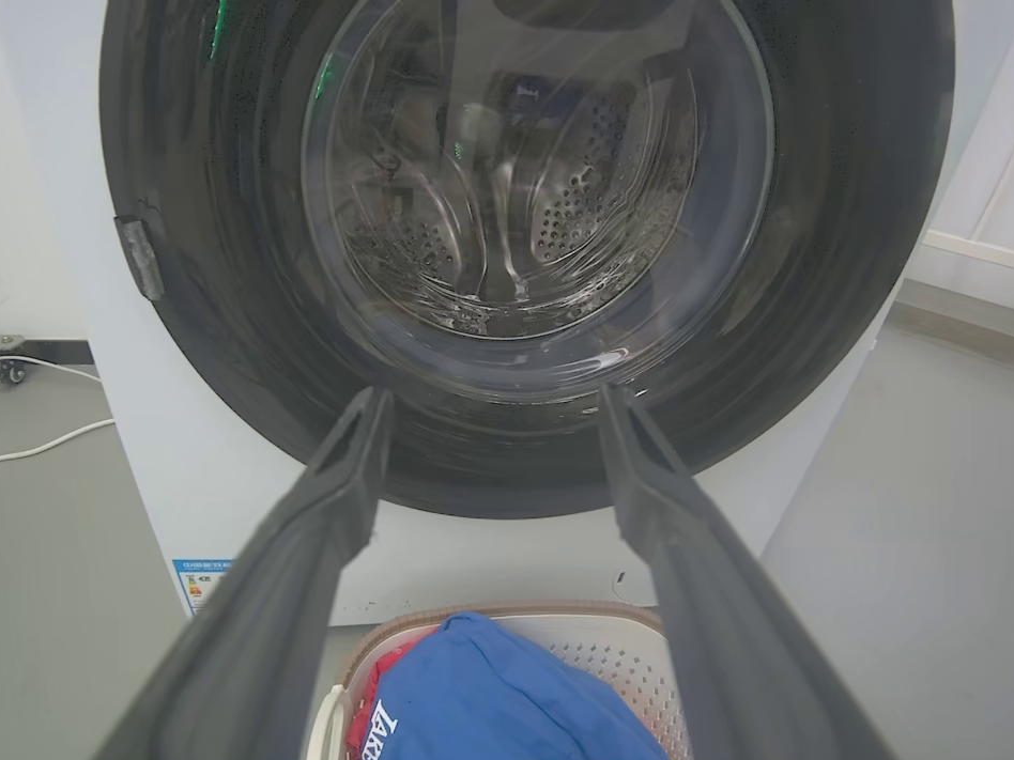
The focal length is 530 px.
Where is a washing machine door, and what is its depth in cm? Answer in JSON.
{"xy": [839, 213], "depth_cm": 33.8}
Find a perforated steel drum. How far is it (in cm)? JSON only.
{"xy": [571, 213], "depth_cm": 39.8}
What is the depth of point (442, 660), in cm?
41.7
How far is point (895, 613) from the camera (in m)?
0.672
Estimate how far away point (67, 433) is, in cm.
83.6
